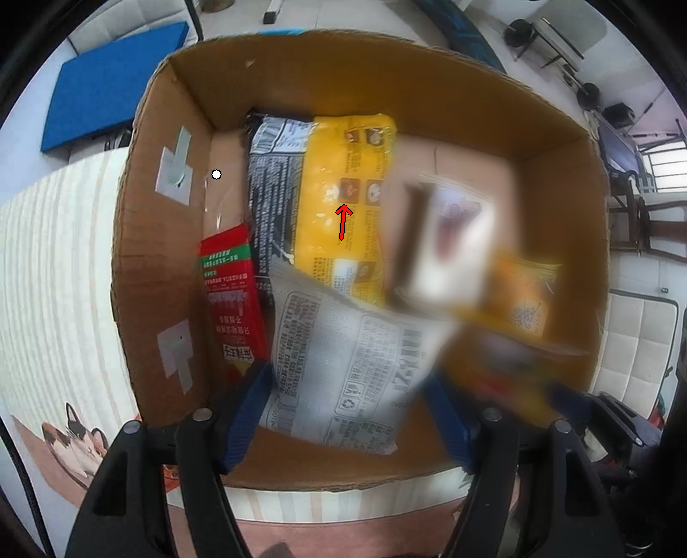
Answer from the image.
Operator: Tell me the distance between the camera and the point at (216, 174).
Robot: Roughly 179 mm
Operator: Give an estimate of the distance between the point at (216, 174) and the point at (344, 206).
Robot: Roughly 112 mm
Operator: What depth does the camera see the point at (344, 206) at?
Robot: Roughly 160 mm
